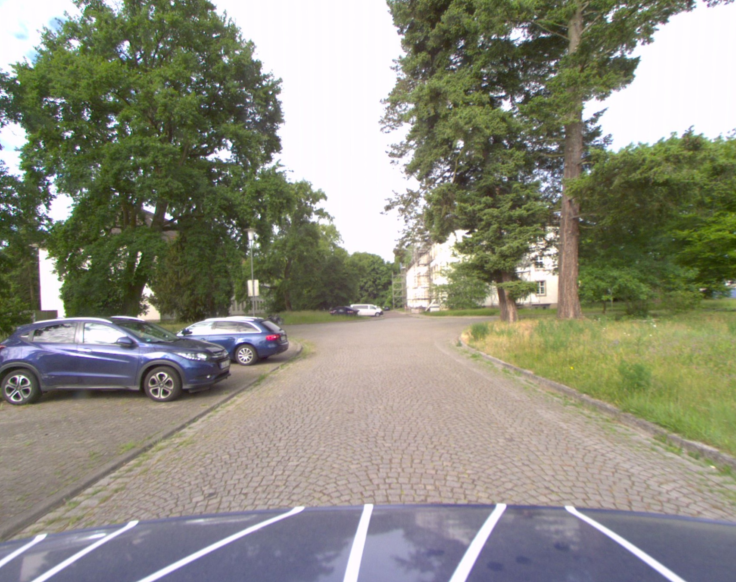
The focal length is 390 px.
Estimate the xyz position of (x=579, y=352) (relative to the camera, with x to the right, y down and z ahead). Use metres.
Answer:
(5.30, 1.54, 9.71)

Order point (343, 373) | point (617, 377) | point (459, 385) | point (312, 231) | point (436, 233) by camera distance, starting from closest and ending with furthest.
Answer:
point (617, 377) < point (459, 385) < point (343, 373) < point (436, 233) < point (312, 231)

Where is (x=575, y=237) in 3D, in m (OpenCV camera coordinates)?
(9.64, -2.47, 18.25)

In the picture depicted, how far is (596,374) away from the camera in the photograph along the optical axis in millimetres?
7548

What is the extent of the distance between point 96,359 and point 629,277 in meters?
18.8

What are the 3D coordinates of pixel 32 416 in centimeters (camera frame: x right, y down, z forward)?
(-590, 221, 684)

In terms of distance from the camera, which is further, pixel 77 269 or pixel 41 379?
pixel 77 269

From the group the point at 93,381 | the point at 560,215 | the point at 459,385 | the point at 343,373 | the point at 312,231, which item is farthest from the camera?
the point at 312,231

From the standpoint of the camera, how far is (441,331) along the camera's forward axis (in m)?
22.8

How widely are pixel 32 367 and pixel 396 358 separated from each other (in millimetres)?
9001

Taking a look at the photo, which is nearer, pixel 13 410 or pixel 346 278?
pixel 13 410

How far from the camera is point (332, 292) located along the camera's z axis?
7479cm

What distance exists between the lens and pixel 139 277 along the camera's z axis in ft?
90.9

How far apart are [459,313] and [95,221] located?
1365 inches

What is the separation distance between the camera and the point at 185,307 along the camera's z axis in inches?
1776

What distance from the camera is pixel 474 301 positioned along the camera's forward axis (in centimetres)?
4705

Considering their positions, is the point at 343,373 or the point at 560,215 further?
the point at 560,215

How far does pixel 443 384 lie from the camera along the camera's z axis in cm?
828

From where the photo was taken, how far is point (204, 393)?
23.7 ft

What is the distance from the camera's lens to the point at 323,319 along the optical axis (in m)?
43.6

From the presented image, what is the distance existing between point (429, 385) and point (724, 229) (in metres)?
28.0

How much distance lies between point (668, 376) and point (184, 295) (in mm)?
46615

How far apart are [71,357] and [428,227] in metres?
17.3
